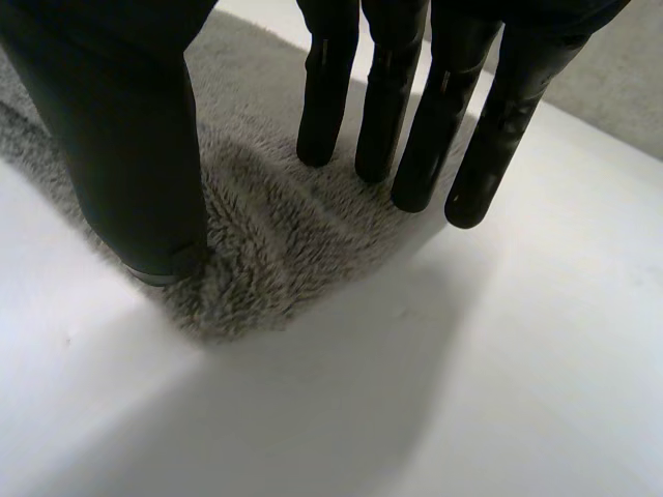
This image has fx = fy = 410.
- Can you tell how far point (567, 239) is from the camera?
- The distance between the camera and point (567, 239) comes out to 24.9 centimeters.
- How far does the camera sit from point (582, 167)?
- The depth of point (582, 167) is 38.3 centimeters.
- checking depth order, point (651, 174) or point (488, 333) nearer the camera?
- For point (651, 174) versus point (488, 333), closer to the camera is point (488, 333).
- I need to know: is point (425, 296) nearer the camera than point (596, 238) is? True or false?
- true
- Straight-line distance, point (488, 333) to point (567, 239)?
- Going straight from point (488, 333) to point (567, 239) covers 12.4 centimeters.
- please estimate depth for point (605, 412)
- As far as I can tell, point (605, 412) is 15.3 centimeters from the camera.
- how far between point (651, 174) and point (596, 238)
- The actual distance between point (651, 174) and point (596, 238) is close to 27.8 centimeters.
